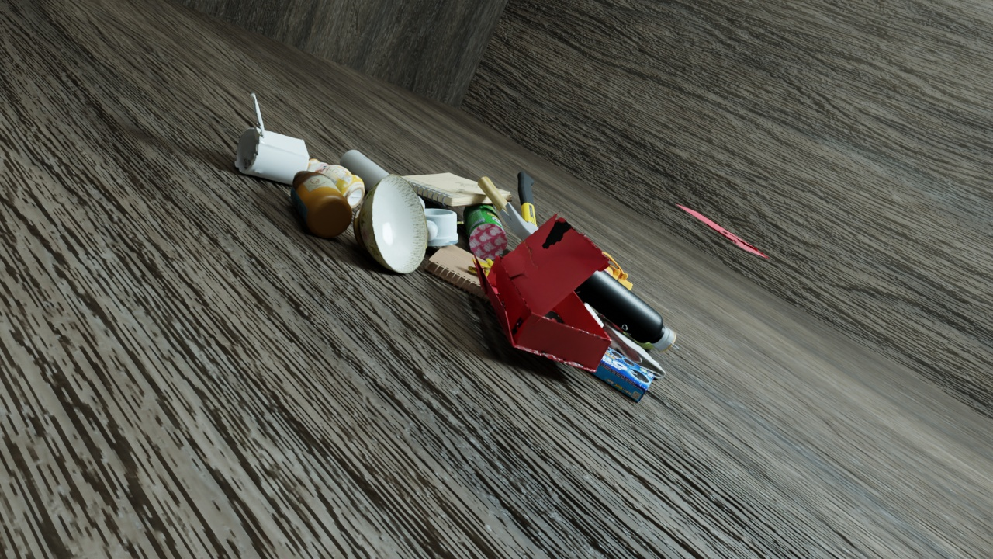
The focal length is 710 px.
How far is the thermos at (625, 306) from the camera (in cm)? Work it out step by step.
Edge pixels: (586, 279), (670, 346)
Actual span parallel to the image plane ≈ 18.1 cm
Span in the image = sqrt((670 - 586)^2 + (346 - 279)^2) = 107 px
Distance from the camera = focal length * actual span / span in the image = 710 * 18.1 / 107 = 120.1 cm
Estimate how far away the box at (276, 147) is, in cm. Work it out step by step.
Edge pixels: (255, 94), (235, 166)
Actual span parallel to the image plane ≈ 11.9 cm
Span in the image = sqrt((255 - 235)^2 + (166 - 94)^2) = 75 px
Distance from the camera = focal length * actual span / span in the image = 710 * 11.9 / 75 = 112.7 cm
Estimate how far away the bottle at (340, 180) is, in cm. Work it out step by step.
Edge pixels: (309, 159), (360, 203)
Actual span parallel to the image plane ≈ 11.4 cm
Span in the image = sqrt((360 - 309)^2 + (203 - 159)^2) = 67 px
Distance from the camera = focal length * actual span / span in the image = 710 * 11.4 / 67 = 120.8 cm
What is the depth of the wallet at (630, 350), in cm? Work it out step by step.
Edge pixels: (603, 328), (663, 376)
Actual span parallel to the image plane ≈ 12.6 cm
Span in the image = sqrt((663 - 603)^2 + (376 - 328)^2) = 77 px
Distance from the camera = focal length * actual span / span in the image = 710 * 12.6 / 77 = 116.2 cm
